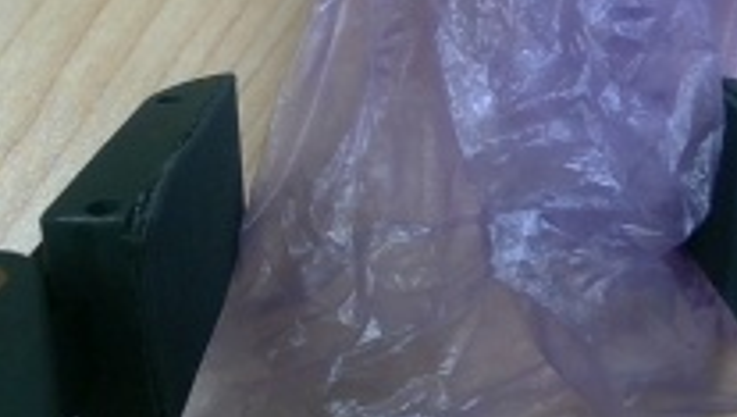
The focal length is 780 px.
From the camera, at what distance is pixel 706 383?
0.299ft

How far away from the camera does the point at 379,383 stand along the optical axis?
0.092m

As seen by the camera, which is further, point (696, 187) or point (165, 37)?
point (165, 37)

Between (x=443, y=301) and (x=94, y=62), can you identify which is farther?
(x=94, y=62)

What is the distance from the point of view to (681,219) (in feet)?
0.304

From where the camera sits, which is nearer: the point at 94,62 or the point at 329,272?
the point at 329,272

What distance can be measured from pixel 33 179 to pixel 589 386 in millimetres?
81

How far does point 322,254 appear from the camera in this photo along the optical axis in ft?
0.323

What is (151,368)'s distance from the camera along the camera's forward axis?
0.072 m

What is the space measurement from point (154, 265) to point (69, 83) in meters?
0.060

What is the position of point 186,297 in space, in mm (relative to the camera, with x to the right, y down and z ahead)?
(-18, 9, 80)

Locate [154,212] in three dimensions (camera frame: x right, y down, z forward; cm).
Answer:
(-1.9, 0.0, 7.2)

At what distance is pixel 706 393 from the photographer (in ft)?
0.297

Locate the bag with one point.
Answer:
[575, 55]

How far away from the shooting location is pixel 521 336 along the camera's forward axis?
3.69 inches

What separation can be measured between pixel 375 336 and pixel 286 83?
0.123 ft

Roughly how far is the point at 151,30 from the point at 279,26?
0.86 inches

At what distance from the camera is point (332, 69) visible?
0.109 m
